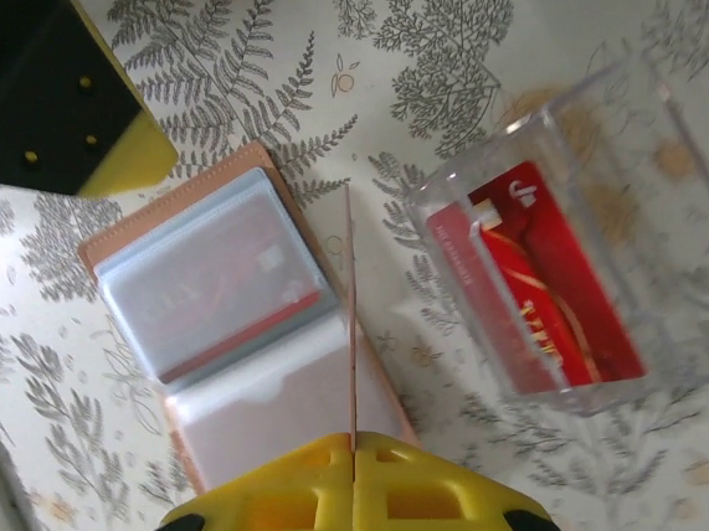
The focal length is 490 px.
Question: Estimate how far from the lens the point at (255, 174) is.
Answer: 8.5 inches

Question: The point at (410, 271) is how far from the point at (196, 377)?
Answer: 4.3 inches

Question: what depth is the point at (171, 303) at
Answer: 8.6 inches

Question: how far away is the point at (410, 271) from the camera in this shot
Answer: 8.7 inches

Question: Report the depth value at the point at (196, 377).
Answer: 8.7 inches

